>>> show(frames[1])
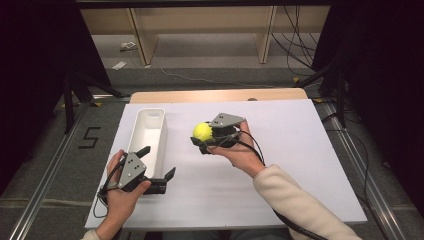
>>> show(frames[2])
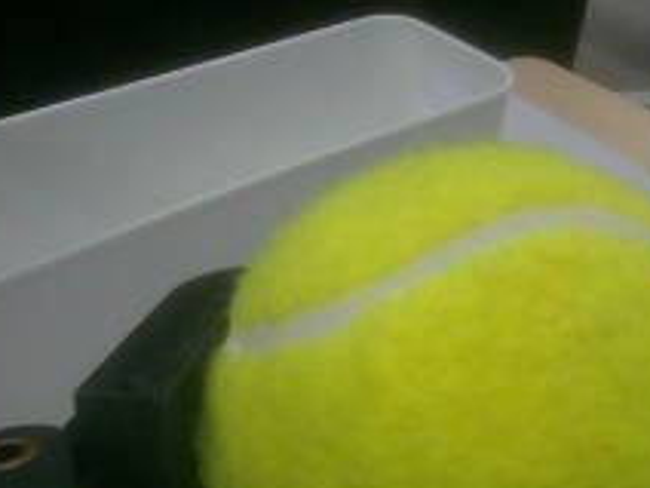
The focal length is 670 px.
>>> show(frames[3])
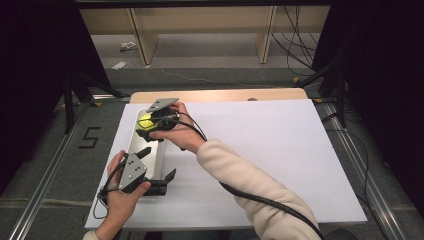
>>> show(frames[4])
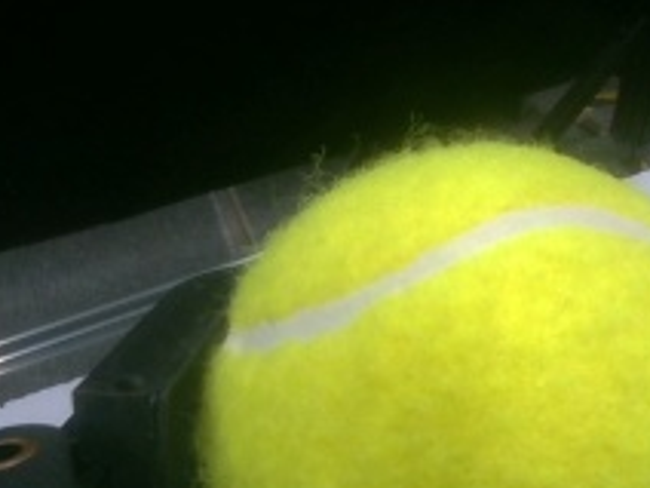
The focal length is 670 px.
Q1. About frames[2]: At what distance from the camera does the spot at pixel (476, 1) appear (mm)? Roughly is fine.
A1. 1424

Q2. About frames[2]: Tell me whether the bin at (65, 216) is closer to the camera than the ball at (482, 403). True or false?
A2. false

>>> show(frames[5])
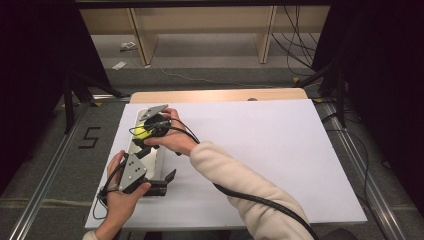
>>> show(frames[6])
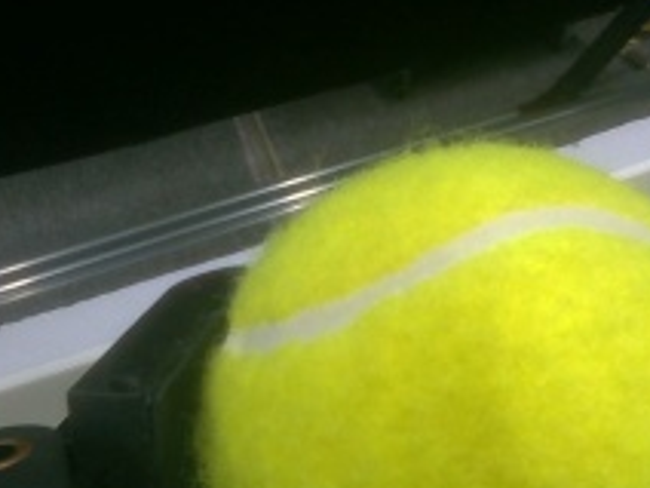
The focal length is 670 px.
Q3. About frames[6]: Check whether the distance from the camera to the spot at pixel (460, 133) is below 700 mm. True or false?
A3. false

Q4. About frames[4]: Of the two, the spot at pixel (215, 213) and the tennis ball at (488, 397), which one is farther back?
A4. spot at pixel (215, 213)

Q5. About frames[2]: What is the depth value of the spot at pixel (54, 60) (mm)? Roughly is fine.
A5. 1096

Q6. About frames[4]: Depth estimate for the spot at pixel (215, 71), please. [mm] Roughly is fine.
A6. 1094

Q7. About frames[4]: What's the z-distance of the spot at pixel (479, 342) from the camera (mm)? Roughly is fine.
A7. 49

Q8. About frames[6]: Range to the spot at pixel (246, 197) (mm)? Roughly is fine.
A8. 1286

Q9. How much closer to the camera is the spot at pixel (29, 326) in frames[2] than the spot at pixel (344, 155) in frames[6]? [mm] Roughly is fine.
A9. 1129

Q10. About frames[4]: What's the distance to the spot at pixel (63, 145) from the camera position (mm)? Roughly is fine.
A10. 1102

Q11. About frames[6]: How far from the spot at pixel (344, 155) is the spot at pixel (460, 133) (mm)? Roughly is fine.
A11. 246

